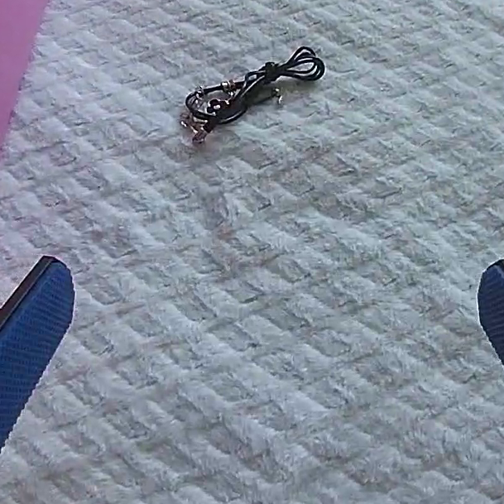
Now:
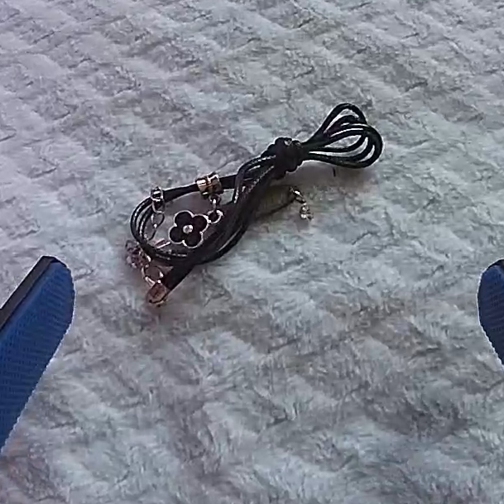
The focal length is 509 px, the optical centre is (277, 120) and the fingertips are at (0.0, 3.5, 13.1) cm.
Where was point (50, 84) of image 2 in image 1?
[130, 35]
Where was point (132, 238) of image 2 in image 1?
[186, 110]
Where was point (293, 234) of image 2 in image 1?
[274, 111]
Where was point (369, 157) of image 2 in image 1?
[317, 75]
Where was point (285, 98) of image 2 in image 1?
[271, 45]
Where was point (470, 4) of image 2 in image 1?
out of view
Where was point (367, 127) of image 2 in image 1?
[316, 59]
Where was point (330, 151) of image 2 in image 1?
[295, 71]
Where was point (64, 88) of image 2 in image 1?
[140, 37]
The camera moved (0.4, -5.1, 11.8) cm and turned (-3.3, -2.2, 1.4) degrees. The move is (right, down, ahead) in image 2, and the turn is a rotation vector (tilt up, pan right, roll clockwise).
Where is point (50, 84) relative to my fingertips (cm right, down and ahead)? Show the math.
Same point in image 1: (130, 35)
Lens distortion: too large to triangulate
Depth by eye ≈ 16.3 cm
Right of the camera ≈ -7.8 cm
Down from the camera ≈ -1.2 cm
Offset = (right, down, depth) - fingertips = (-7.8, -1.2, 16.3) - (0.0, 3.5, 13.1) = (-7.8, -4.7, 3.2) cm
Would closing now pinch that exact spot? no
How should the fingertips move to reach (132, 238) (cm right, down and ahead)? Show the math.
Same point in image 1: (186, 110)
Lens distortion: small
Without the rotation = (186, 110) rotated by (3.3, 2.2, -1.4) degrees = (205, 83)
Parallax in y = 83 - 238 = -155 px
Pixels from centre = 83 - 120 = -37 px
Depth = (focal length × move down - pixels from centre × move ahead) / parallax = (509 × (-5.1) - (-37) × 11.8) / (-155) = (-2595.9 - (-436.6)) / (-155) = -2159.3 / (-155) = 13.9 cm
Right of the camera ≈ -4.1 cm
Down from the camera ≈ 3.4 cm
Offset = (right, down, depth) - fingertips = (-4.1, 3.4, 13.9) - (0.0, 3.5, 13.1) = (-4.1, -0.1, 0.8) cm
Would closing now pinch that exact spot? maybe
